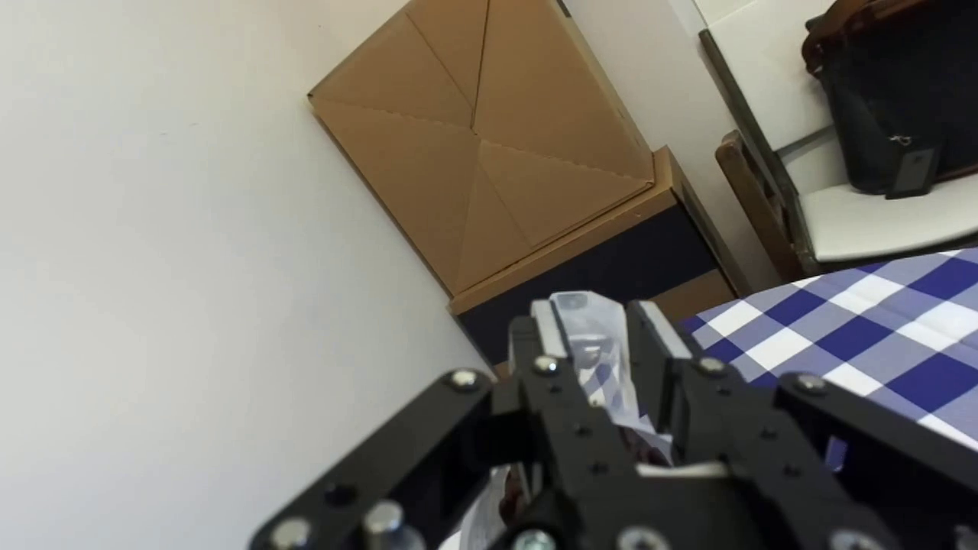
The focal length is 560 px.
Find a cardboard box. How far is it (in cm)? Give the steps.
Pixel: (470, 109)
Edge pixels: (372, 189), (592, 57)
Span in the image = sqrt((592 - 372)^2 + (189 - 57)^2) = 257 px
Real span ≈ 53.5 cm
Depth = focal length * real span / span in the image = 560 * 53.5 / 257 = 116.6 cm
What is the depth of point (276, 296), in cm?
87.3
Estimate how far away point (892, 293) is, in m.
0.475
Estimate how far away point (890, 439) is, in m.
0.105
